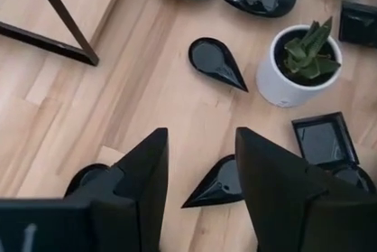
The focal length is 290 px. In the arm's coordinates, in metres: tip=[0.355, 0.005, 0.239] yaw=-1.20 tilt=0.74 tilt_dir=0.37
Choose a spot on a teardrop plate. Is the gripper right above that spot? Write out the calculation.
Teardrop plate: at (215, 184)
Going straight down, the gripper lands at: (187, 191)
Error right in the image ≈ 0.030 m
Error up in the image ≈ 0.005 m
Image right, in the arm's axes = (cos(yaw), sin(yaw)) = (cos(-1.20), sin(-1.20)) = (0.362, -0.932)
Image up, in the arm's axes = (-sin(yaw), cos(yaw)) = (0.932, 0.362)
Move = error right * image right + error up * image up = 0.030 * (0.362, -0.932) + 0.005 * (0.932, 0.362) = (0.016, -0.026) m
Target = tip + move = (0.355, 0.005) + (0.016, -0.026) = (0.371, -0.021) m
Length of the move = sqrt(0.016^2 + (-0.026)^2) = 0.031 m
Lined up (within 0.02 m)? 0.031 >= 0.02, so no
